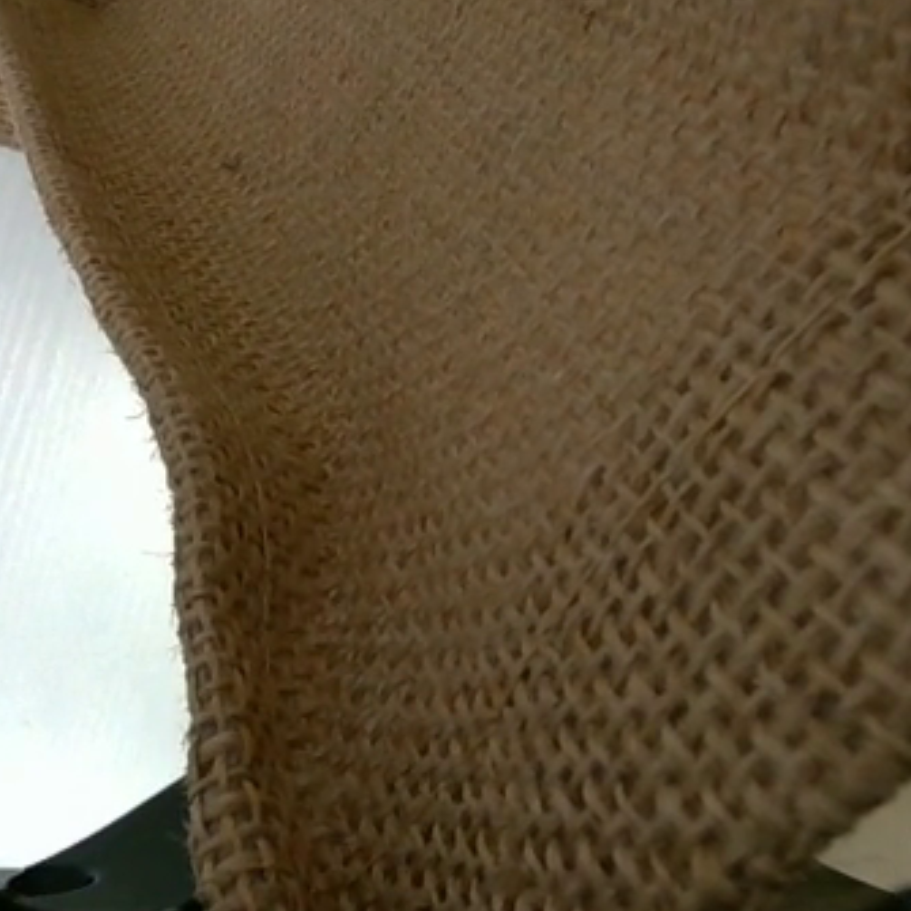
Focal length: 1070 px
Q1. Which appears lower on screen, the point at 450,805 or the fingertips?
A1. The point at 450,805 is lower in the frame.

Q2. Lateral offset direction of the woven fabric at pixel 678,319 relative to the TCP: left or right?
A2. Looks like right.

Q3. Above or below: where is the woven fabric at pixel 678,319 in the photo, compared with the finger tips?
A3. The woven fabric at pixel 678,319 appears above the finger tips in the photo.

